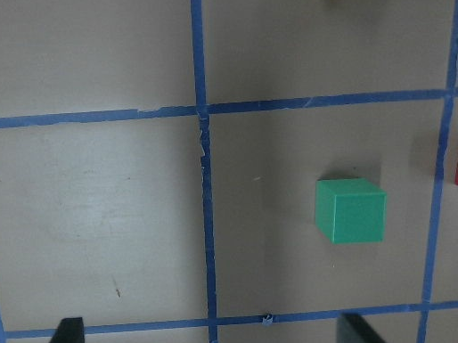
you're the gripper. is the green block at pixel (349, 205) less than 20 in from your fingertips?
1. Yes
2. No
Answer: 1.
